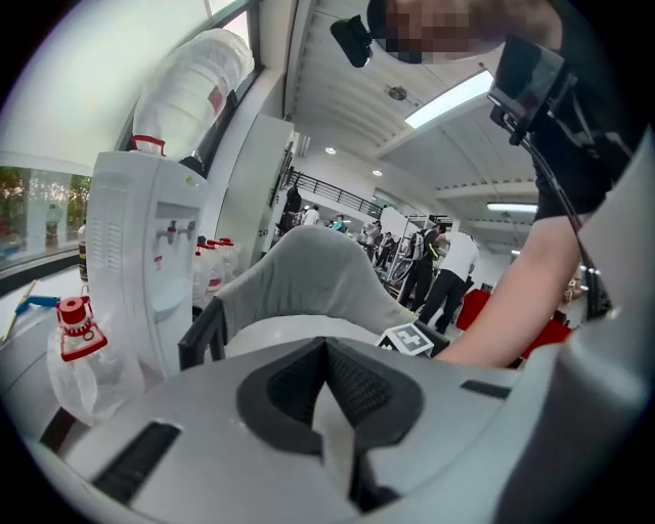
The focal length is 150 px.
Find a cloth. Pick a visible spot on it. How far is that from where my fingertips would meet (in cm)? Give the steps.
Where the fingertips would meet: pixel (335, 333), depth ~ 11.0 cm
Cloth: pixel (314, 271), depth ~ 44.6 cm
Ahead = object depth - fingertip depth = 44.6 - 11.0 = 33.6 cm
Right of the fingertips ~ -3.8 cm
Down from the fingertips ~ -2.5 cm
Total distance = sqrt(ahead**2 + right**2 + down**2) = sqrt(33.6**2 + (-3.8)**2 + (-2.5)**2) = 33.9 cm
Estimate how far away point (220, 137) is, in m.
1.11
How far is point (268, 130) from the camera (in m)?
1.23
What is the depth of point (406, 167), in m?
2.85
